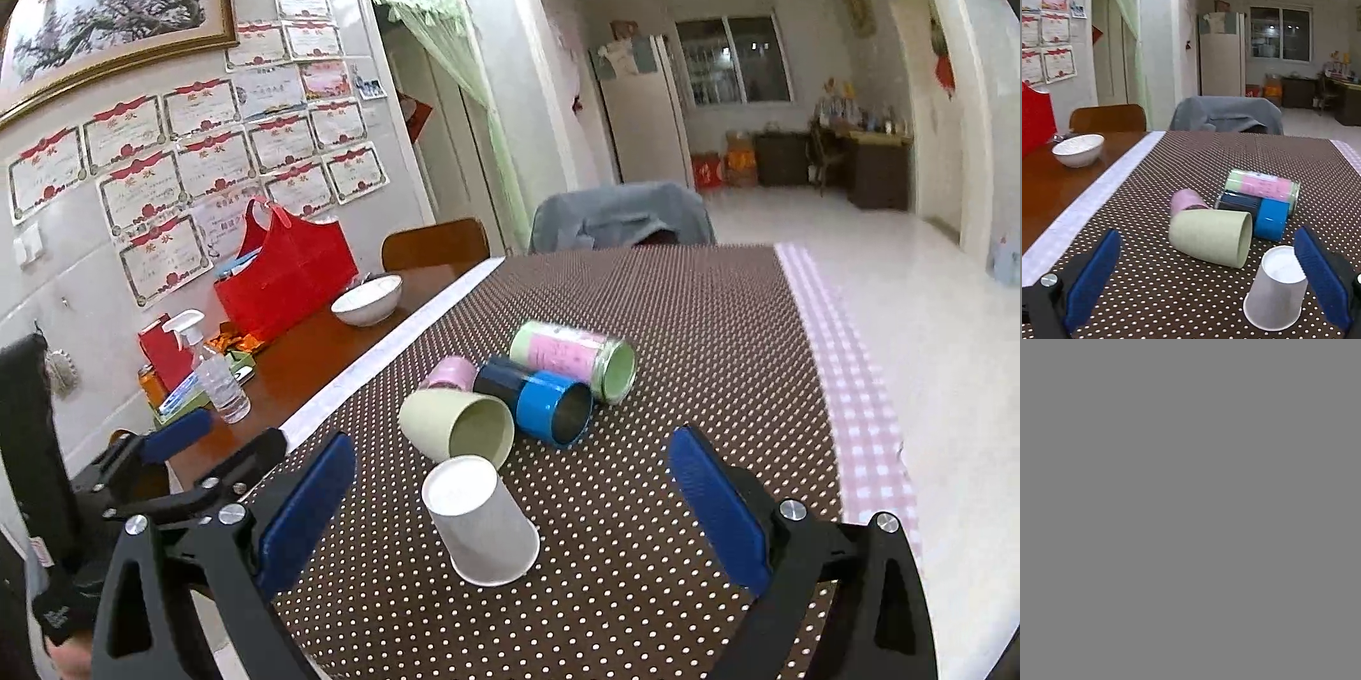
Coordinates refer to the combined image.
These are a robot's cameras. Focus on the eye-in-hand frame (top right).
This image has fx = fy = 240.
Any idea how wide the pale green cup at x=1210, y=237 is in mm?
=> 70
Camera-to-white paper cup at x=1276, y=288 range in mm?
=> 202
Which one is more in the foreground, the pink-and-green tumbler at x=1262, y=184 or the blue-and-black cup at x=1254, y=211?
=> blue-and-black cup
